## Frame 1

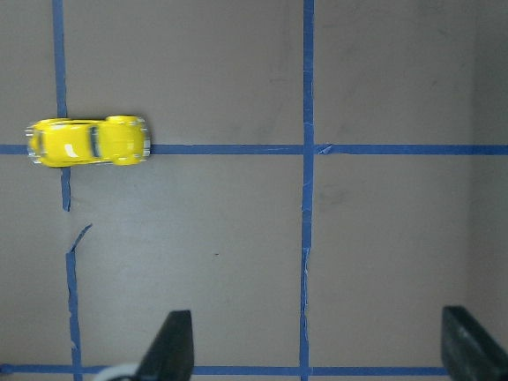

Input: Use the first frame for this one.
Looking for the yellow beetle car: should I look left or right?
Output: left
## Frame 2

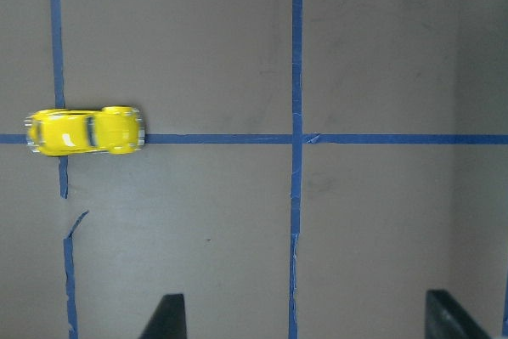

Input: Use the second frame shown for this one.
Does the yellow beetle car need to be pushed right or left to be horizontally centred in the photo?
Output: right
